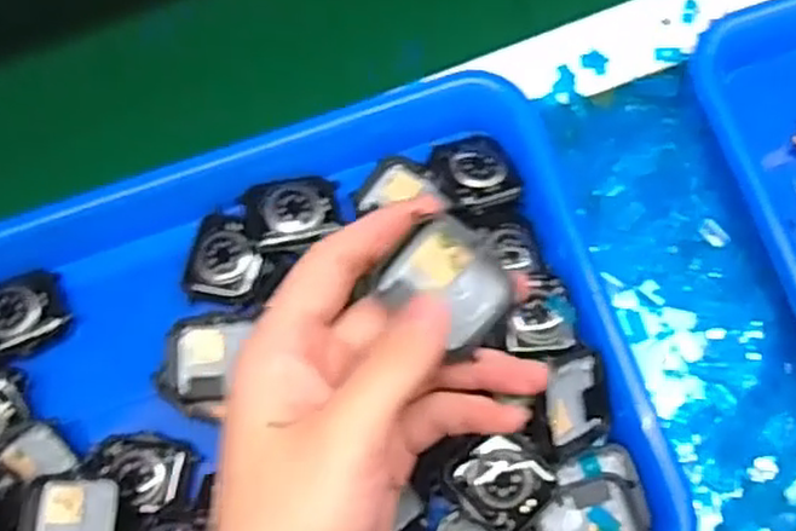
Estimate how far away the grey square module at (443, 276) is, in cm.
28.5
